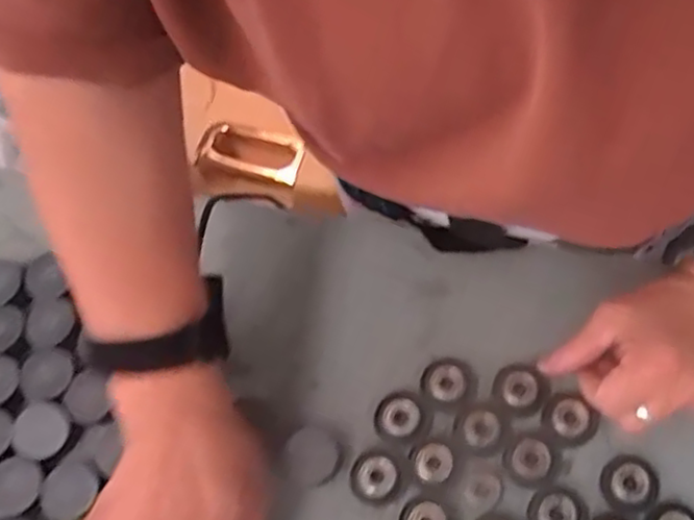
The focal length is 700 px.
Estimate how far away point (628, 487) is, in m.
0.397
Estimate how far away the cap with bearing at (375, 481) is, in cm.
40.4
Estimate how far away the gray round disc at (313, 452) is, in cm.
41.0
